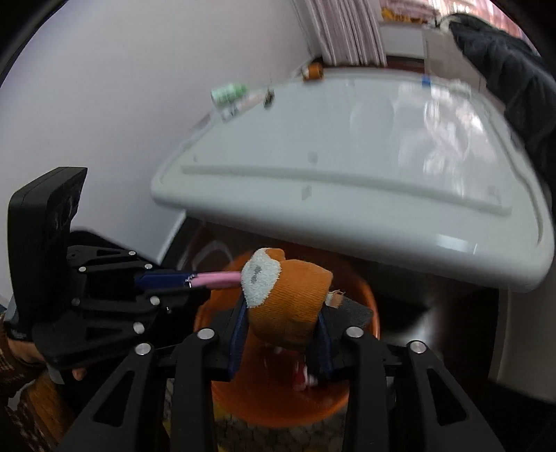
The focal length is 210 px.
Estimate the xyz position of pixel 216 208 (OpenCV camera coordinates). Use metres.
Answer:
(-0.078, -0.040, 0.251)

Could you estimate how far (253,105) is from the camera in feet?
1.316

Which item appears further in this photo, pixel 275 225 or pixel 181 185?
pixel 181 185

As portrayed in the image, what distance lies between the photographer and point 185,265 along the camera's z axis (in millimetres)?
753

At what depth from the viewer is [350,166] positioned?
21.8 cm

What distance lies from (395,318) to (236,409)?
0.346 m

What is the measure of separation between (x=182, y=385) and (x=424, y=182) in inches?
9.61

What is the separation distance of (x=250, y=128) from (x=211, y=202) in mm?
177

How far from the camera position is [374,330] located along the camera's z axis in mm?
202

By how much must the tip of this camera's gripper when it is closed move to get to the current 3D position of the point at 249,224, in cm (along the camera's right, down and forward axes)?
(-3.4, -5.4, 10.1)

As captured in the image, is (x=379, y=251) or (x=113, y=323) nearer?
(x=113, y=323)

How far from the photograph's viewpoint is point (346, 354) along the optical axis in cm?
6.9

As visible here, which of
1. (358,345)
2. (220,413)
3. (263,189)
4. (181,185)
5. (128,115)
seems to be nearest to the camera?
(358,345)

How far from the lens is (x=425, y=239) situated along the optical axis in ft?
0.489

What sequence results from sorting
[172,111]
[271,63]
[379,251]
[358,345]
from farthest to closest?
1. [271,63]
2. [172,111]
3. [379,251]
4. [358,345]

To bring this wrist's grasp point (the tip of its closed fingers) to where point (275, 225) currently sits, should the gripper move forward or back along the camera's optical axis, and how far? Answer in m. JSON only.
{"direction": "forward", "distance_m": 0.083}

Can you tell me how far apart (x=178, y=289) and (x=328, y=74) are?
0.542m

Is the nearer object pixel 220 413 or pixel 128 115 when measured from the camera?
pixel 220 413

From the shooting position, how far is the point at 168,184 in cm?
33.2

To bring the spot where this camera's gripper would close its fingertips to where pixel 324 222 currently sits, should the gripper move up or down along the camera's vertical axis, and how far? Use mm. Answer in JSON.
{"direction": "up", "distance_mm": 53}

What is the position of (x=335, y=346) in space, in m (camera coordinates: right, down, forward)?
(0.022, 0.041, 0.073)

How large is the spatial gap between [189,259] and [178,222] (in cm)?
14.6

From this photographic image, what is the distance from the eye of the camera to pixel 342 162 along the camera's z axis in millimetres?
226

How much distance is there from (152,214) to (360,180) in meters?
0.655

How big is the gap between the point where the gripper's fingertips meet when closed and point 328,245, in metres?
0.081

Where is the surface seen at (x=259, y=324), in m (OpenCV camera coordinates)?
(-0.010, 0.041, 0.098)

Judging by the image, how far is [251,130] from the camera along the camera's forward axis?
1.094ft
